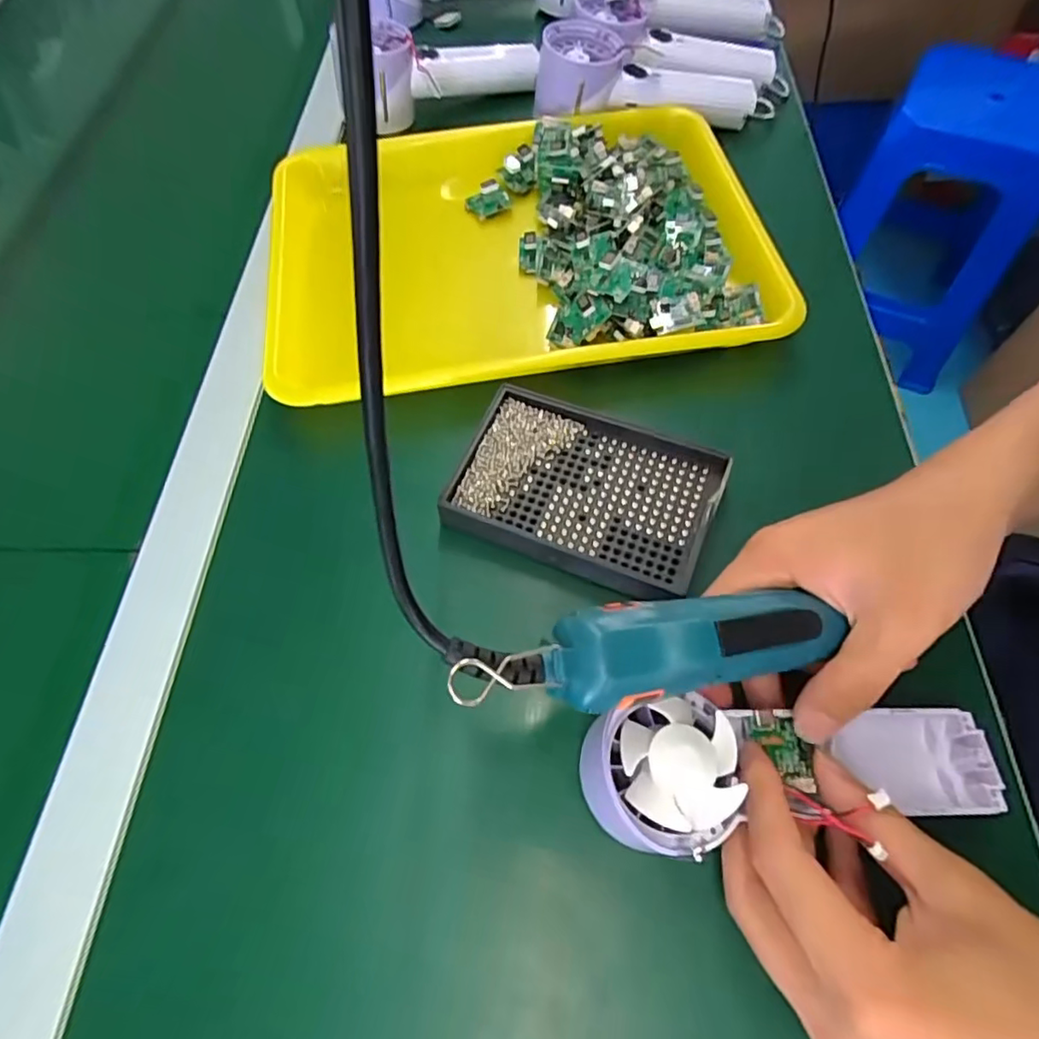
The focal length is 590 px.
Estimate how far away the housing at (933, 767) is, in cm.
24.2
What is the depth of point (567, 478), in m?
0.31
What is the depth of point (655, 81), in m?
0.46
